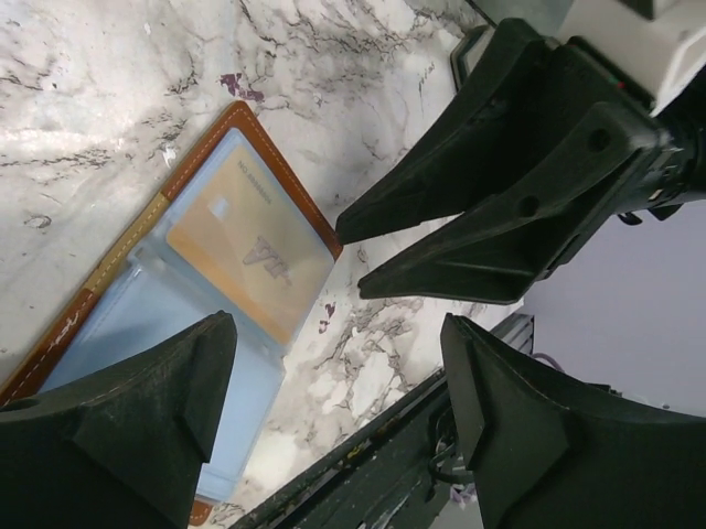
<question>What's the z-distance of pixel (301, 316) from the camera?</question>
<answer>around 0.226 m</answer>
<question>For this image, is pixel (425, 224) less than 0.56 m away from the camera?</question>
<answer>yes</answer>
